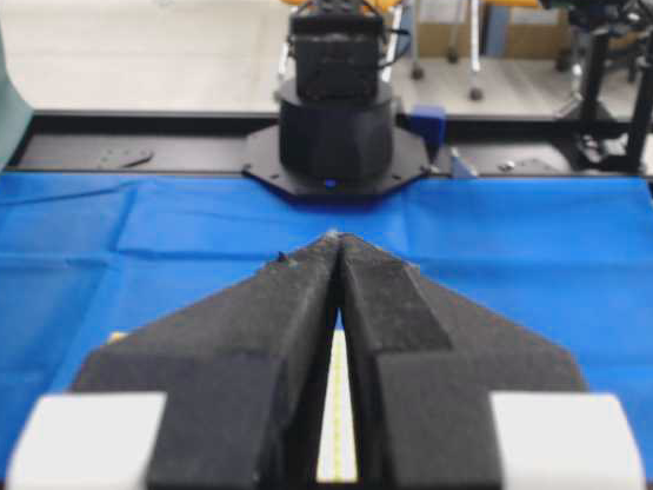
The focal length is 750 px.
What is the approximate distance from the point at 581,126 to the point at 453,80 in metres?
2.438

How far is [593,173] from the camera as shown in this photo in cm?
84.3

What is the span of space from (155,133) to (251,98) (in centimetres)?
223.3

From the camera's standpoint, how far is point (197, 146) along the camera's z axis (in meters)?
0.912

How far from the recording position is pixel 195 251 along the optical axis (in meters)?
0.703

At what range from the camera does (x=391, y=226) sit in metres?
0.744

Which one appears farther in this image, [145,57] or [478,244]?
[145,57]

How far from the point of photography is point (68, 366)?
56.7cm

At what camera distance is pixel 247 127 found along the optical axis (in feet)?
3.075

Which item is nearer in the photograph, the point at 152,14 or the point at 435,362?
the point at 435,362

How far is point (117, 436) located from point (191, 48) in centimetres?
379.5

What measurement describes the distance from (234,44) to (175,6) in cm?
83.2

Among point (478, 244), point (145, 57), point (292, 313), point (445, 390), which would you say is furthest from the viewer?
point (145, 57)

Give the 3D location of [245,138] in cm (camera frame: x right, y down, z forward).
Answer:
(-10.1, -13.3, 93.4)

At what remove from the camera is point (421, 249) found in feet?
2.329

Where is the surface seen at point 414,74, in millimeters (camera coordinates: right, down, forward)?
(394, -759, 3324)

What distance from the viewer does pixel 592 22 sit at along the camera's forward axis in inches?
29.82

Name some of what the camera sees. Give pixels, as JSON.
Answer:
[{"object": "towel", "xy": [337, 421]}]
